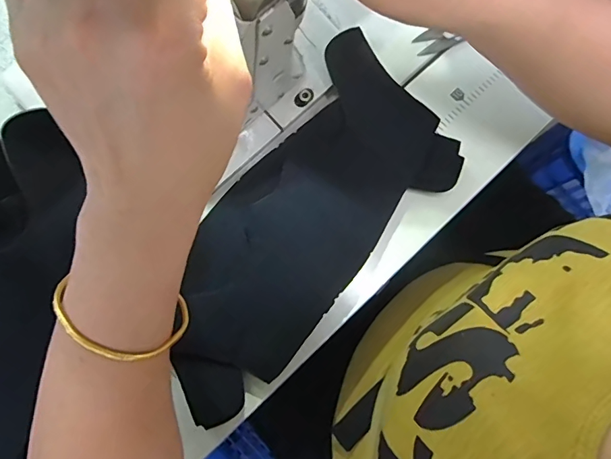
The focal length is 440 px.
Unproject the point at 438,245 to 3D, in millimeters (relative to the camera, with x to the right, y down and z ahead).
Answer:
(144, 17, 480)

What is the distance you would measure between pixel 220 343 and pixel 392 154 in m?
0.208

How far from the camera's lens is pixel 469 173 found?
0.399 meters

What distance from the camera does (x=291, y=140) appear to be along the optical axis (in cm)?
36.2

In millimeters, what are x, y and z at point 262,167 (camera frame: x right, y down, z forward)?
(-35, -49, 355)

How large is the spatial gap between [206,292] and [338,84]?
20.1cm

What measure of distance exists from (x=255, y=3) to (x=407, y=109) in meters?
0.191

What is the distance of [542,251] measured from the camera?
25.2 centimetres

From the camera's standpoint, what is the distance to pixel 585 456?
17.8cm

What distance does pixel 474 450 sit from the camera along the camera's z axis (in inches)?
7.47

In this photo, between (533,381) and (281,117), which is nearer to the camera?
(533,381)

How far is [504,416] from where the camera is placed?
0.648 feet

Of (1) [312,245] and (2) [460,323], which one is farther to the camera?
(1) [312,245]

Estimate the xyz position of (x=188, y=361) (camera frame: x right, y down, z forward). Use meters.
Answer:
(-0.088, 0.099, 0.332)

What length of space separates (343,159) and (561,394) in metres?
0.231

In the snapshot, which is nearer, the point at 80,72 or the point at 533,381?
the point at 80,72

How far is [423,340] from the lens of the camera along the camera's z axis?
0.253 metres

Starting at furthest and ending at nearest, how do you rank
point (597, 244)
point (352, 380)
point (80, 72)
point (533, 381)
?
point (352, 380) > point (597, 244) > point (533, 381) > point (80, 72)

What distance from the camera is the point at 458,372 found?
8.56 inches

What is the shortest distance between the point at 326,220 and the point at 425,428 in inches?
7.22

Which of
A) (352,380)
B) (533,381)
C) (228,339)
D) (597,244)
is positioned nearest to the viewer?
(533,381)

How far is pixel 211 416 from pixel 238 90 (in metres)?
0.245

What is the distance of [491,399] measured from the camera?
0.205 meters
